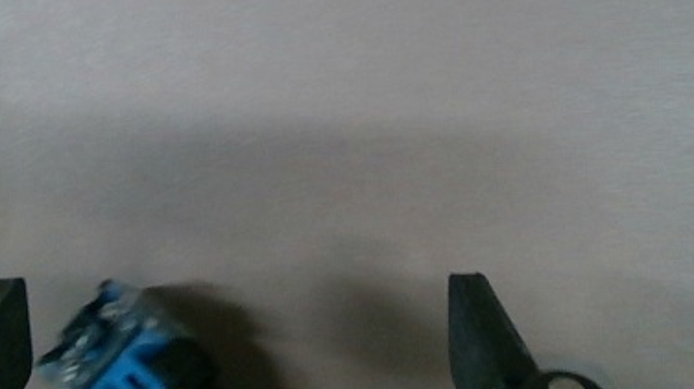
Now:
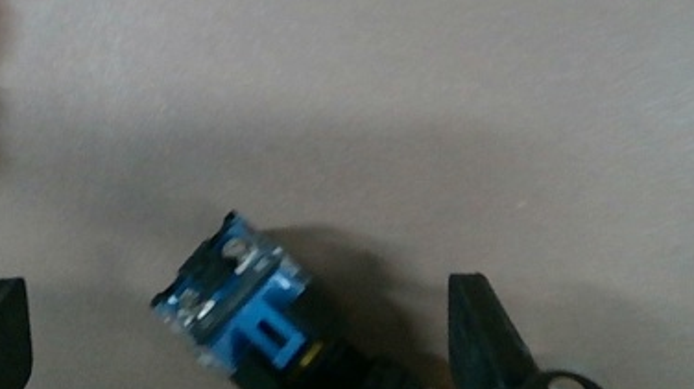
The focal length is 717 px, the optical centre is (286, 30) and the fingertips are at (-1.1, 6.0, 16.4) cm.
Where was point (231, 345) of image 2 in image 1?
out of view
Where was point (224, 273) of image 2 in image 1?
[100, 333]
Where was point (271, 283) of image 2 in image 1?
[138, 341]
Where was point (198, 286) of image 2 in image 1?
[80, 345]
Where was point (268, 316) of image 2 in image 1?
[134, 369]
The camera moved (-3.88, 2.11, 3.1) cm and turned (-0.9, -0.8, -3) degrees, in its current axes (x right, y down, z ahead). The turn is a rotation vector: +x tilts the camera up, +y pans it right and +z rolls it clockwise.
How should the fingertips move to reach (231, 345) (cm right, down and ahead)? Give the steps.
Match in image 1: out of view, so can't triangulate
Depth ≈ 16.2 cm
Right of the camera = (x - centre x) · depth / focal length = (231 - 286) · 16.2 / 717 = -1.2 cm
Down from the camera = (y - centre y) · depth / focal length = (345 - 30) · 16.2 / 717 = 7.1 cm
Offset = (right, down, depth) - fingertips = (-1.2, 7.1, 16.2) - (-1.1, 6.0, 16.4) = (-0.1, 1.1, -0.2) cm
Between the fingers? maybe
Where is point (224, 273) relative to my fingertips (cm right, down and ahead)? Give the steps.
Match in image 1: (100, 333)
Lens distortion: small
Corrected for the turn = (100, 333) rotated by (0.9, 0.8, 3) degrees = (97, 309)
Shift in x = 97 - 224 = -127 px
Pixels from centre = 97 - 286 = -189 px
Depth = (focal length · move right - pixels from centre · move ahead) / shift = (717 · (-3.88) - (-189) · 3.1) / (-127) = (-2781.96 - (-585.9)) / (-127) = -2196.06 / (-127) = 17.3 cm
Right of the camera = (x - centre x) · depth / focal length = (224 - 286) · 17.3 / 717 = -1.5 cm
Down from the camera = (y - centre y) · depth / focal length = (273 - 30) · 17.3 / 717 = 5.9 cm
Offset = (right, down, depth) - fingertips = (-1.5, 5.9, 17.3) - (-1.1, 6.0, 16.4) = (-0.4, -0.1, 0.9) cm
Between the fingers? maybe
